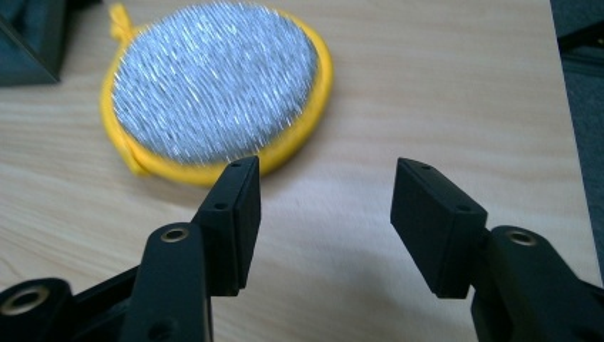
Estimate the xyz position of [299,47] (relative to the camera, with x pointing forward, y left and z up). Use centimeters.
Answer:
(15.7, 0.1, 6.2)

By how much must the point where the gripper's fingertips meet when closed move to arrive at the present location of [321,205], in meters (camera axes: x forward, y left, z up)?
(0.032, 0.000, -0.010)

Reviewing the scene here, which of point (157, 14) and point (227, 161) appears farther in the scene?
point (157, 14)

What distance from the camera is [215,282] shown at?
0.251 ft

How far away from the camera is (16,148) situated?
0.573ft

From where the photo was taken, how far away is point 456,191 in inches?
3.18

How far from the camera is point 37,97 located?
19.4 centimetres

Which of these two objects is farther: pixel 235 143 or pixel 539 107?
pixel 539 107

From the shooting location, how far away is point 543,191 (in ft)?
0.458

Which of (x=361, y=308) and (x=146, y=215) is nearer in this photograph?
(x=361, y=308)

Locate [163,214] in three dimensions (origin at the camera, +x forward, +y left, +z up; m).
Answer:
(0.149, 0.067, -0.021)

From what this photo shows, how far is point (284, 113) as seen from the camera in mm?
139

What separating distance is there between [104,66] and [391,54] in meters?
0.186

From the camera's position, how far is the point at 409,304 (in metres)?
0.122

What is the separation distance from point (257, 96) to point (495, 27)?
0.163m

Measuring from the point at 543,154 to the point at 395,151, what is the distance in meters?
0.070

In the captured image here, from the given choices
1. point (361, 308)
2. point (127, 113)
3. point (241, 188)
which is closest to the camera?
point (241, 188)

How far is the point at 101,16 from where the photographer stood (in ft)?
0.763

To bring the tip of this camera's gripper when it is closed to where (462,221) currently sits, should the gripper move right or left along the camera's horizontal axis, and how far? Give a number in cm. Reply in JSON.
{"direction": "right", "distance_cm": 2.9}

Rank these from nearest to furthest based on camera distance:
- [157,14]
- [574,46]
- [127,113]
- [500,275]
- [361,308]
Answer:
[500,275], [361,308], [127,113], [157,14], [574,46]

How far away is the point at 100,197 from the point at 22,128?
3.08 inches

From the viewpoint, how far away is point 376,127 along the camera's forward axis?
6.45 inches

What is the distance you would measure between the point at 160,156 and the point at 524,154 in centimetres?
17.2

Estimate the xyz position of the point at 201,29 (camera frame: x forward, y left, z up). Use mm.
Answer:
(166, 54, 76)

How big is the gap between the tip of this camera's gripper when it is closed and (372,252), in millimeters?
41

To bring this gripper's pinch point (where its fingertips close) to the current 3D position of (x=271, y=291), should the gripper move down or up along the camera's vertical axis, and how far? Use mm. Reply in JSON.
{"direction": "down", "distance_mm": 43}

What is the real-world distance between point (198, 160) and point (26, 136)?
0.408 feet
